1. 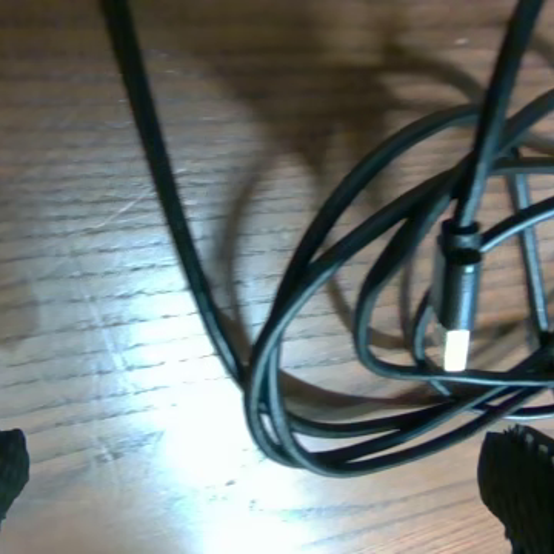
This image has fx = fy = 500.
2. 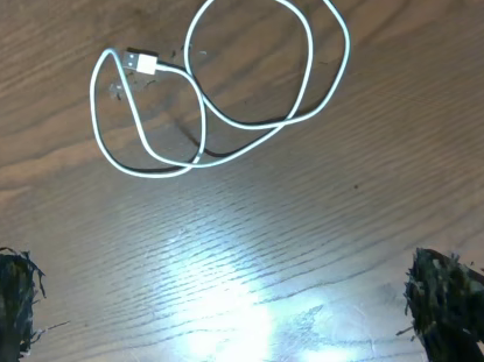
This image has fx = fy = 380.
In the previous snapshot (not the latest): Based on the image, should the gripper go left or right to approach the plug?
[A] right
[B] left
[A]
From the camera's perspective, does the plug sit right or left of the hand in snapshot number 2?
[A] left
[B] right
[A]
